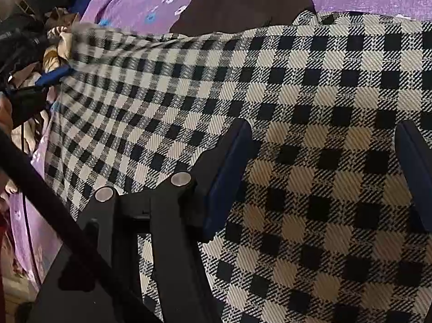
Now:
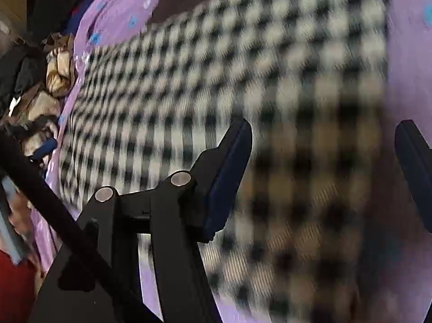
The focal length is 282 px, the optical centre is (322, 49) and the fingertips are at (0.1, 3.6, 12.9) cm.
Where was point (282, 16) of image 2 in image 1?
[374, 64]
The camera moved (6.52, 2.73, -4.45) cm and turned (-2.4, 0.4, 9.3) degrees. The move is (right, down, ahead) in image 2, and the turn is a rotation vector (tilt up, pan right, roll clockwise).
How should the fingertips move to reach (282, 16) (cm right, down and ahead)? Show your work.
Match in image 1: (374, 64)
Lens distortion: small
Corrected for the turn = (374, 64) rotated by (2.4, -0.4, -9.3) degrees = (373, 44)
Disparity in x = 373 - 282 = 91 px
Pixels from centre = 373 - 322 = 51 px
Depth = (focal length * move right - pixels from centre * move ahead) / disparity = (282 * 6.52 - 51 * (-4.45)) / 91 = (1838.64 - (-226.95)) / 91 = 2065.59 / 91 = 22.7 cm
Right of the camera = (x - centre x) * depth / focal length = (282 - 322) * 22.7 / 282 = -3.2 cm
Down from the camera = (y - centre y) * depth / focal length = (16 - 49) * 22.7 / 282 = -2.7 cm
Offset = (right, down, depth) - fingertips = (-3.2, -2.7, 22.7) - (0.1, 3.6, 12.9) = (-3.3, -6.3, 9.8) cm
Between the fingers? no
